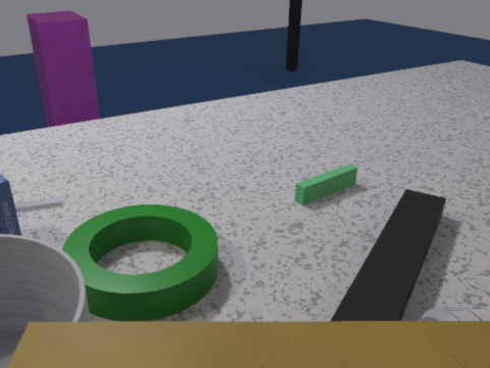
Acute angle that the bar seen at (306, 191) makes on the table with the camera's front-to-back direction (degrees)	51°
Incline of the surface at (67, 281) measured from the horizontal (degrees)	90°
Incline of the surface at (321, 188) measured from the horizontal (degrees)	90°
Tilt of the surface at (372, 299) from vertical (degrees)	90°
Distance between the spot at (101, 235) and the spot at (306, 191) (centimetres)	19.1 cm
